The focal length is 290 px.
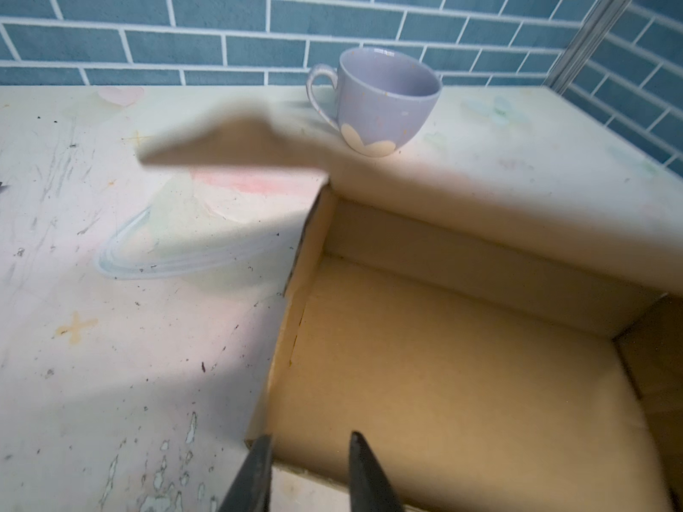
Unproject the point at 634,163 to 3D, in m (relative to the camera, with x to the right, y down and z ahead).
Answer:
(0.478, -0.141, 0.547)

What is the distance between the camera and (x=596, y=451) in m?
0.200

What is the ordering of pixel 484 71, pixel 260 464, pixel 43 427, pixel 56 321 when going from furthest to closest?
pixel 484 71 > pixel 56 321 > pixel 43 427 > pixel 260 464

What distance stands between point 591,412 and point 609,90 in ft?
2.288

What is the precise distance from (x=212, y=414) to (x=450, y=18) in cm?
64.2

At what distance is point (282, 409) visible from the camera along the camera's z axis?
0.169 meters

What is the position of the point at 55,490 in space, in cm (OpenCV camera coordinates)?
(-14.9, 11.4, 12.6)

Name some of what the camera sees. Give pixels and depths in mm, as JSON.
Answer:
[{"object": "cup", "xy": [386, 101], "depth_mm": 309}]

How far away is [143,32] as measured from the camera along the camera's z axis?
0.354 meters

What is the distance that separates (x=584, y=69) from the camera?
0.693m

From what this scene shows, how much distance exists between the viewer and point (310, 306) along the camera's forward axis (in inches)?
8.58

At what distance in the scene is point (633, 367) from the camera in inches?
9.65

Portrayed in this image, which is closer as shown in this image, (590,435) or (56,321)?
(56,321)

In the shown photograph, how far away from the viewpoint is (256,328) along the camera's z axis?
0.205 m

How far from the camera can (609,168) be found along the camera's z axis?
1.684 ft

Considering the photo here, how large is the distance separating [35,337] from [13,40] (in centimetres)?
36.0

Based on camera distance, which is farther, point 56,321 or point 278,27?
point 278,27

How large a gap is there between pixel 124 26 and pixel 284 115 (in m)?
0.216
